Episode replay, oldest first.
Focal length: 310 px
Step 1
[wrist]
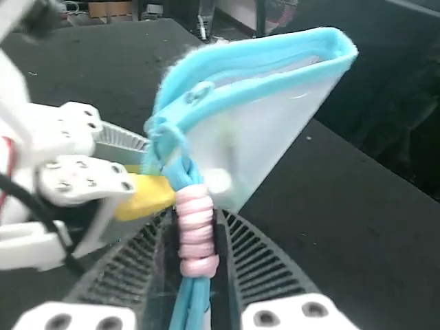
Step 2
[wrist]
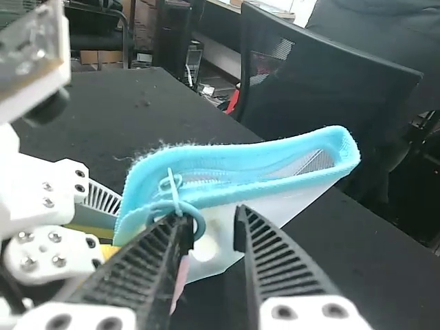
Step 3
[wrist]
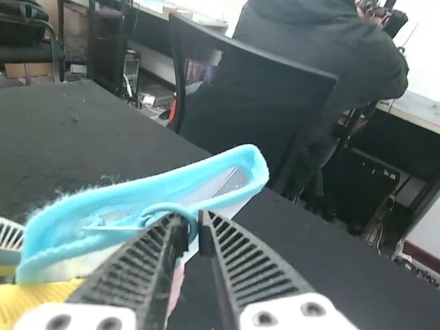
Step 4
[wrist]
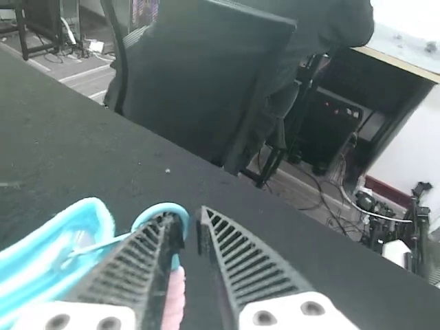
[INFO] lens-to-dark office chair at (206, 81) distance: 24 inches
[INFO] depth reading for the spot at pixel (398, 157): 50 inches
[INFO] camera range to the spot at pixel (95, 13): 88 inches
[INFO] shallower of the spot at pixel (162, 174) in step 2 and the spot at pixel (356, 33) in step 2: the spot at pixel (162, 174) in step 2
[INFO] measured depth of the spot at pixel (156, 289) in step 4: 4 inches
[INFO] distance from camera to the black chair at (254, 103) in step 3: 28 inches
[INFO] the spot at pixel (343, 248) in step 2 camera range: 15 inches
